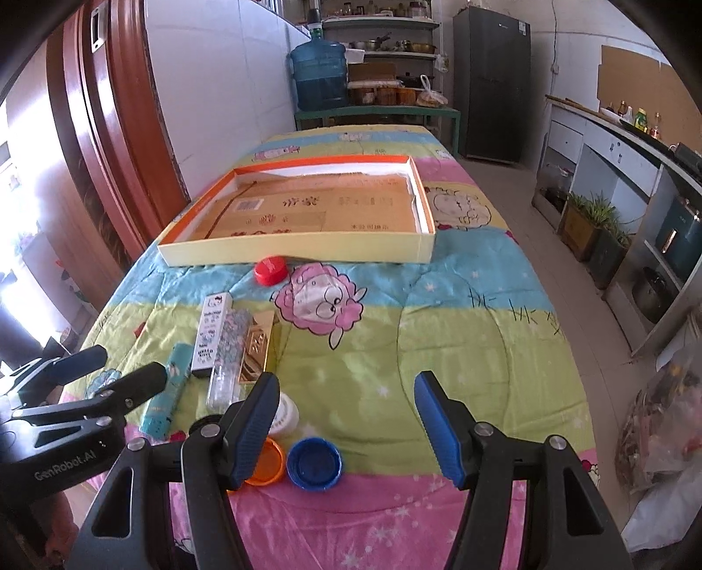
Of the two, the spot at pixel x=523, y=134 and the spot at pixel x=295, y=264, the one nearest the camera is the spot at pixel x=295, y=264.
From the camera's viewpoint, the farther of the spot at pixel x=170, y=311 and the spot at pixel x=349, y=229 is the spot at pixel x=349, y=229.
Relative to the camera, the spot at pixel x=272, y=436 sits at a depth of 14.0 cm.
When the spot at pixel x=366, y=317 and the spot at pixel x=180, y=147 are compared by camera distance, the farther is the spot at pixel x=180, y=147.
